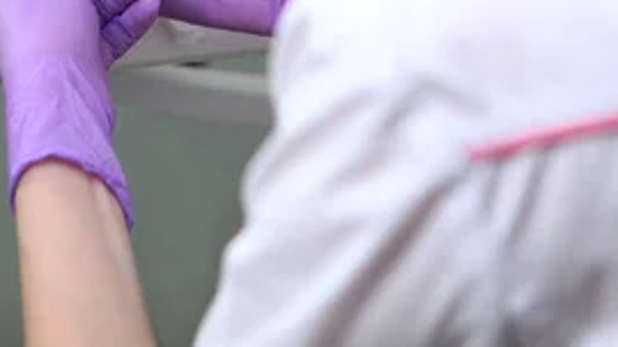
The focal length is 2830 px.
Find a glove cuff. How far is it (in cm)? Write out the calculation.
Location: (65, 134)
Edge pixels: (8, 97), (129, 187)
Span in the image = √((129 − 8)² + (187 − 97)²) = 151 px
Actual span ≈ 7.8 cm
Distance = focal length × actual span ÷ span in the image = 2830 × 7.8 ÷ 151 = 146.2 cm
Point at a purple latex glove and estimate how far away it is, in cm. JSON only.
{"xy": [65, 49], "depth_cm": 148.5}
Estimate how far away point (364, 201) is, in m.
1.14
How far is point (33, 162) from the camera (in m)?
1.44
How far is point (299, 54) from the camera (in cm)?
116.2
